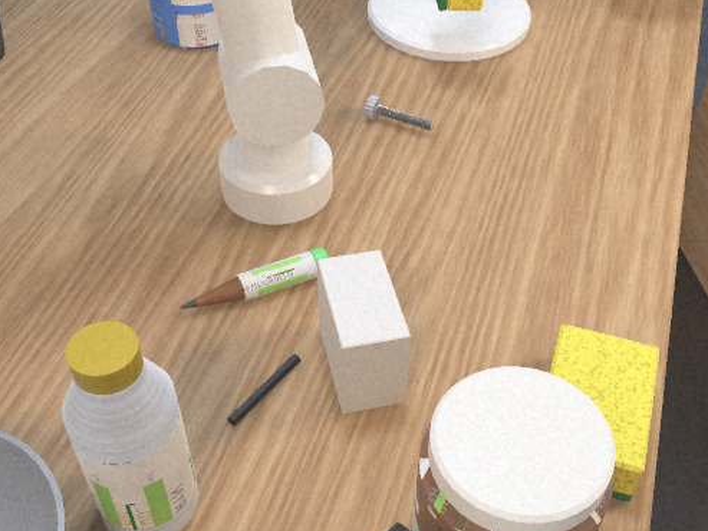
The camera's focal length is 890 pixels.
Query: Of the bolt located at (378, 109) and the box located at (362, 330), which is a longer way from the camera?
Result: The bolt.
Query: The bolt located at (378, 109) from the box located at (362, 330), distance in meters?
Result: 0.273 meters.
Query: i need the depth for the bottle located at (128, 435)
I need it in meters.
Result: 0.388 meters.
